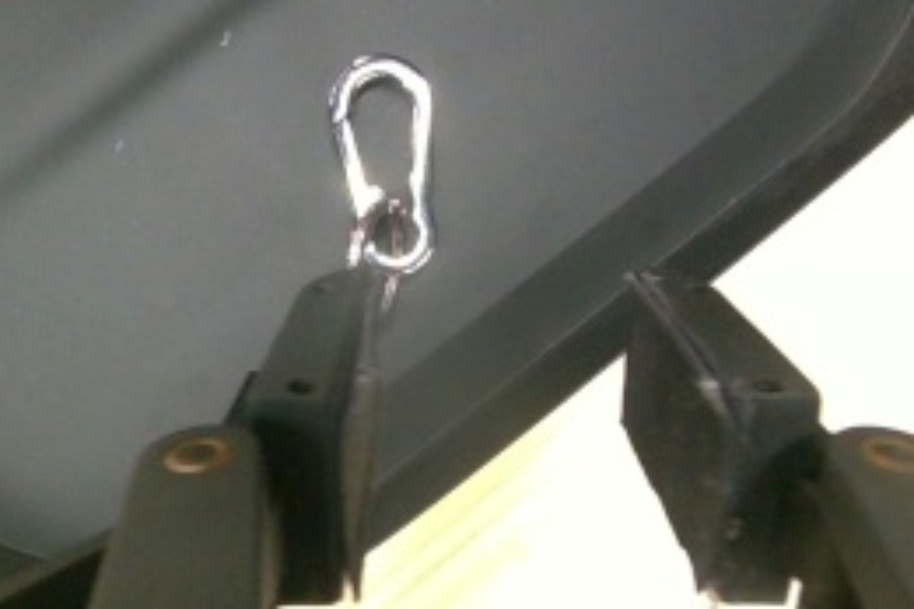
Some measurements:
(1) The length of the small silver carabiner is what in millimeters? Number only.
Solution: 47
(2) How much is the width of the small silver carabiner in millimeters? Number only.
Solution: 19
(3) Checking: how far is the small silver carabiner from my camera right now in millimeters? Number only.
Solution: 171
(4) how far the dark oval tray at column 19, row 54 from the small silver carabiner at column 372, row 68
Measure in millimeters. Number only.
Solution: 76
(5) How far does the dark oval tray lie from the point of view of this shot in millimeters? Number only.
Solution: 162
